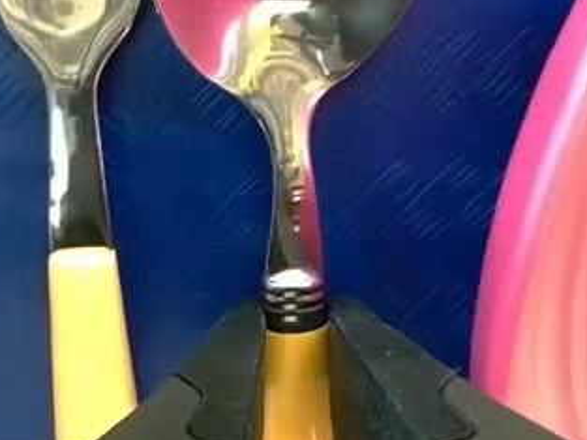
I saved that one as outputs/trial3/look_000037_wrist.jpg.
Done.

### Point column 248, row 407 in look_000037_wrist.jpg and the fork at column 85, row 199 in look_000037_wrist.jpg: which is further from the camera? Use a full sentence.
Comparing how far point column 248, row 407 in look_000037_wrist.jpg and the fork at column 85, row 199 in look_000037_wrist.jpg are from the camera, the farther is the fork at column 85, row 199 in look_000037_wrist.jpg.

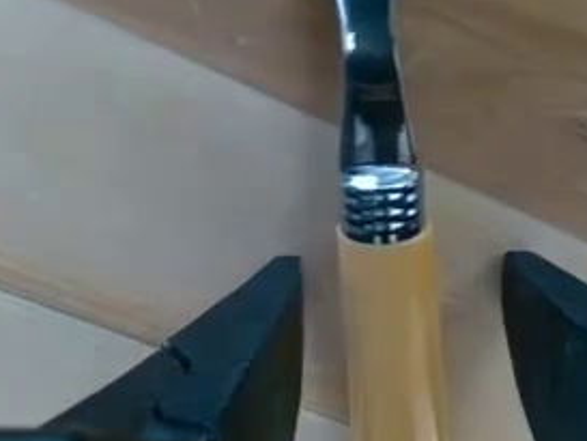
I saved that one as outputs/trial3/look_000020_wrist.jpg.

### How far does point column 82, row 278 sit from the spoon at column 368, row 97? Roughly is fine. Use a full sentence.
The straight-line distance between the spoon at column 368, row 97 and point column 82, row 278 is 6 cm.

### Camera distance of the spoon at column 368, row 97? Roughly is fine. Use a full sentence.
The depth of the spoon at column 368, row 97 is 9 cm.

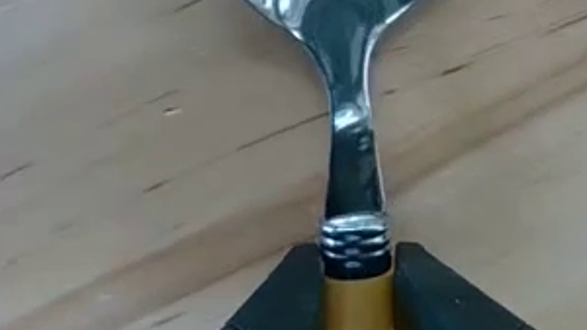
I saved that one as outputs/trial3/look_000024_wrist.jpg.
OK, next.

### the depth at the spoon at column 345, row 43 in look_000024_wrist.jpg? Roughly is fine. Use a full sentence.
The spoon at column 345, row 43 in look_000024_wrist.jpg is at a depth of 10 cm.

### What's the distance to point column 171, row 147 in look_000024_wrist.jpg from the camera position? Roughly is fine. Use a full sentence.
The estimated depth of point column 171, row 147 in look_000024_wrist.jpg from the camera is 10 cm.

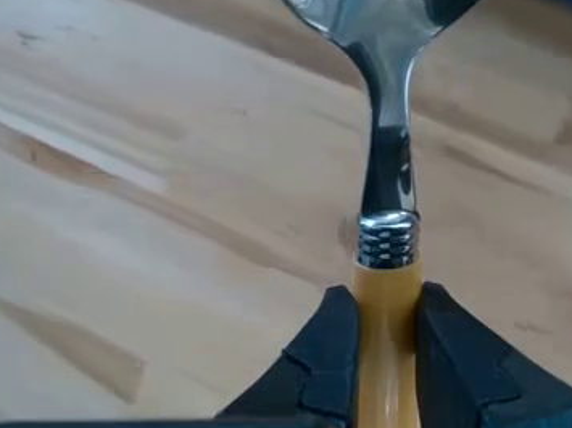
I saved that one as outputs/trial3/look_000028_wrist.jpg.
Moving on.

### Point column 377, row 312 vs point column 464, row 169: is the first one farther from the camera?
Nope.

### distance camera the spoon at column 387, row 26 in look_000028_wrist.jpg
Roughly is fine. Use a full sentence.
Seen from the camera, the spoon at column 387, row 26 in look_000028_wrist.jpg lies at a depth of 9 cm.

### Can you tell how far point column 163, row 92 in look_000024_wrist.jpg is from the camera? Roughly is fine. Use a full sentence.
The camera is separated from point column 163, row 92 in look_000024_wrist.jpg by 10 cm.

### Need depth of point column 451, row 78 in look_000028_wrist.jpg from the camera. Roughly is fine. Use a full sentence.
The depth of point column 451, row 78 in look_000028_wrist.jpg is 23 cm.

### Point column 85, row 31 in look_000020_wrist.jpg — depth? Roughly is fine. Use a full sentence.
From where the picture was taken, point column 85, row 31 in look_000020_wrist.jpg is about 9 cm away.

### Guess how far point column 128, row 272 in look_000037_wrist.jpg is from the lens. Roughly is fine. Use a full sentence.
Seen from the camera, point column 128, row 272 in look_000037_wrist.jpg lies at a depth of 10 cm.

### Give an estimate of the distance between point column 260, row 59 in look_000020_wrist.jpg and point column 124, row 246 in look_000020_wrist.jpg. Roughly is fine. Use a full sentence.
The vector from point column 260, row 59 in look_000020_wrist.jpg to point column 124, row 246 in look_000020_wrist.jpg has a length of 4 cm.

